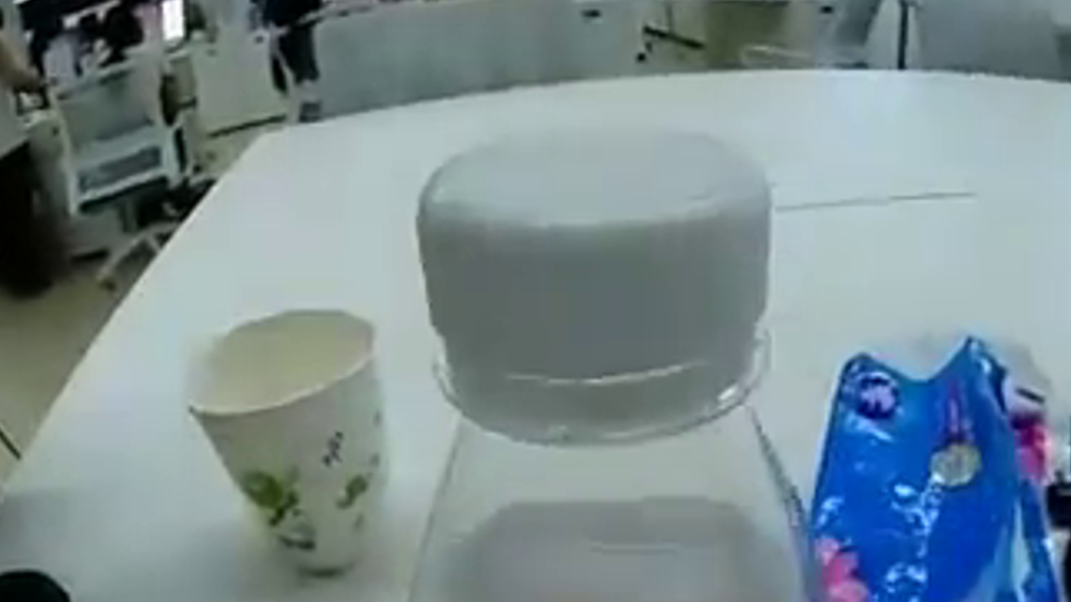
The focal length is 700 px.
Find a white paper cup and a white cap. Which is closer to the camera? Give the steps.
White paper cup: pixel (274, 430), depth ≈ 19.5 cm
White cap: pixel (597, 261), depth ≈ 5.4 cm
Depths: 5.4 < 19.5
Answer: white cap
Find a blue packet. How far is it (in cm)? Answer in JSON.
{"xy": [929, 530], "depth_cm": 20.5}
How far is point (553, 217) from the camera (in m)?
0.05
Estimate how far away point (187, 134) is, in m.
2.50
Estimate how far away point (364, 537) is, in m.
0.24
